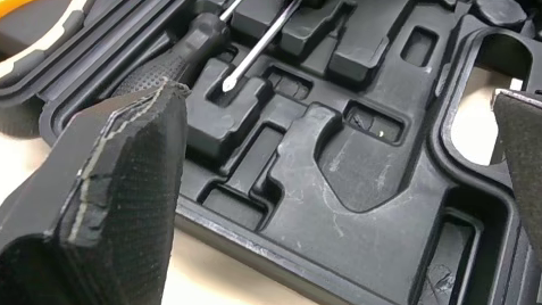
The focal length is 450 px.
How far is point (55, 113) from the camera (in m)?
0.18
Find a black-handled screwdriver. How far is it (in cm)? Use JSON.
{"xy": [180, 64], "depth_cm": 20.0}
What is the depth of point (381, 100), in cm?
22.3
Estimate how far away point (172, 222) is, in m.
0.09
